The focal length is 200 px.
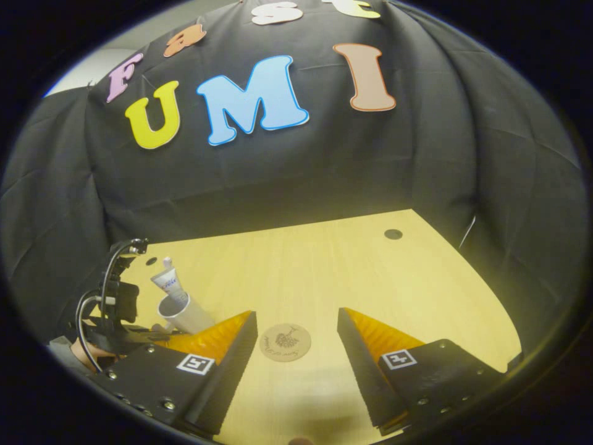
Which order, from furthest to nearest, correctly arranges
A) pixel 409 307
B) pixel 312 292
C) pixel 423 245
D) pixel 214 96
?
pixel 214 96 > pixel 423 245 > pixel 312 292 > pixel 409 307

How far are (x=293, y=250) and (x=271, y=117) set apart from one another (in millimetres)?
467

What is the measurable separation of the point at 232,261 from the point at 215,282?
98 mm

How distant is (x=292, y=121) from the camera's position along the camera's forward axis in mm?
541

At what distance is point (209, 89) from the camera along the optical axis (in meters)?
0.500

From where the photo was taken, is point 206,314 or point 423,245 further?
point 423,245

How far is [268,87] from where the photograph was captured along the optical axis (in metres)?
0.488

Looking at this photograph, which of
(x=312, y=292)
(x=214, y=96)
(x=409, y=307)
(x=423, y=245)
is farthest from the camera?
(x=214, y=96)

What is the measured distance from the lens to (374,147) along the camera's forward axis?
551 millimetres

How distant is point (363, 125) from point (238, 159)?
42.2 centimetres

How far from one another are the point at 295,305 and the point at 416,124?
67.7 centimetres

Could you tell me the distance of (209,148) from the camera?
610 millimetres

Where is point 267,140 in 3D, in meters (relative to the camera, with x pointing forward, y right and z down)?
(0.581, -0.090, -0.296)

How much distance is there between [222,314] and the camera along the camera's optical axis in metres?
0.351

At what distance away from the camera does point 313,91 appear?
1.582 feet

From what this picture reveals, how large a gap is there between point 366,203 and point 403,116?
14.43 inches

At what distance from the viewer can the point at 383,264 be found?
16.76 inches

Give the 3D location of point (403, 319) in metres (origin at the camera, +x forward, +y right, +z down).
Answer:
(0.274, 0.190, 0.190)

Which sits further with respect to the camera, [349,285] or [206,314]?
[349,285]

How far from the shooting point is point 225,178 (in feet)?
2.162

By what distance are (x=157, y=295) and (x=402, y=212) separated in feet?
2.788

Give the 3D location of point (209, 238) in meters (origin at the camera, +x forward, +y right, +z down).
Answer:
(0.707, -0.331, 0.067)
